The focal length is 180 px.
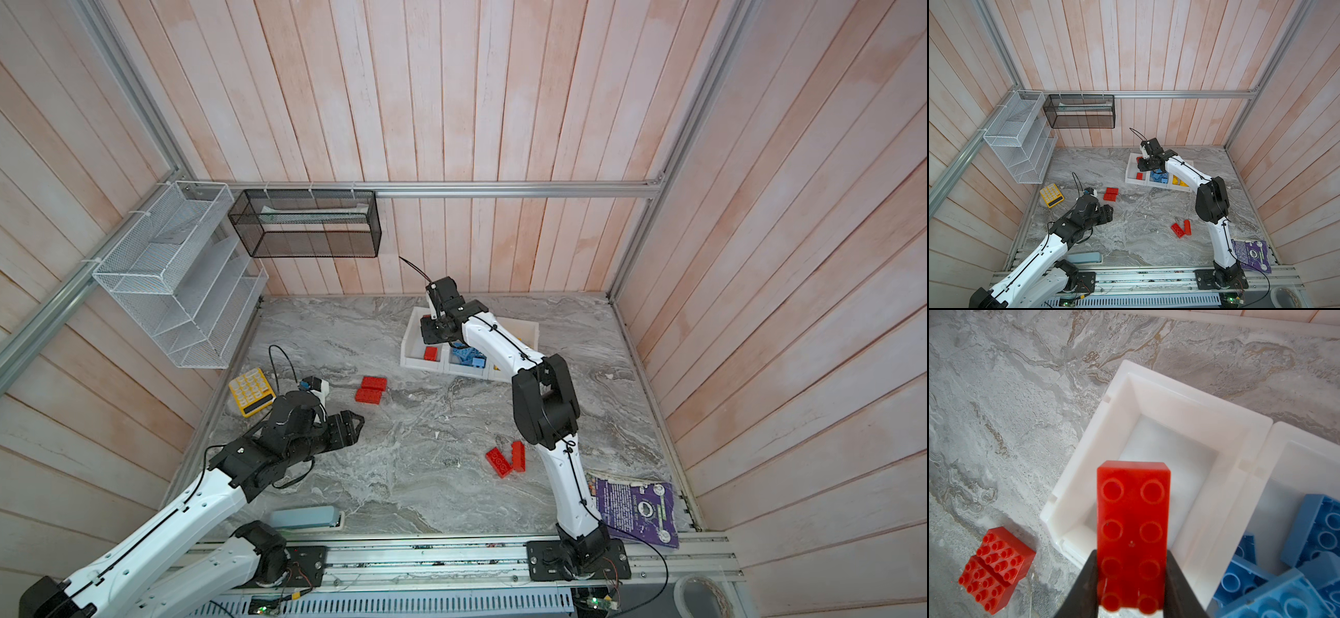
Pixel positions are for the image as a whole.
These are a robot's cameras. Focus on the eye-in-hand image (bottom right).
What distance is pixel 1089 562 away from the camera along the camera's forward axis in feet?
0.275

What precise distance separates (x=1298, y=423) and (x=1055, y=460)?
284 mm

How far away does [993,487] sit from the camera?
0.245 m

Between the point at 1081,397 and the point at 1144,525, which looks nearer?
the point at 1144,525

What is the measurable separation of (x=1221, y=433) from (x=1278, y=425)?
0.040m

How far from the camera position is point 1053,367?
0.837 feet

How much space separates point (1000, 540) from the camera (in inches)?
8.31

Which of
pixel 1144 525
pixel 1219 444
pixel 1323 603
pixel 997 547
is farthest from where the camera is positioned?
pixel 997 547

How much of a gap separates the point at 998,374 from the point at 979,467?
5.63 inches

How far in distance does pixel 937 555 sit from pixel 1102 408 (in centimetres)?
32.6

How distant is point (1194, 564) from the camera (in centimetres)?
11.4

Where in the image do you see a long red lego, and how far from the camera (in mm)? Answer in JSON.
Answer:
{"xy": [1134, 523], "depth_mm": 74}

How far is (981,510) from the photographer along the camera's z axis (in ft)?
0.801

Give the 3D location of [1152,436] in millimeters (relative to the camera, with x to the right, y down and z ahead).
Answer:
(21, -31, 209)

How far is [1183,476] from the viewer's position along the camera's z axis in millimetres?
197

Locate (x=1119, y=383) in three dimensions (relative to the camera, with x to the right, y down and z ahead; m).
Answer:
(-0.012, -0.063, 0.144)

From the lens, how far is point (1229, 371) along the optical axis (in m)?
0.206

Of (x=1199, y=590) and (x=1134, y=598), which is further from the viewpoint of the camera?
(x=1199, y=590)
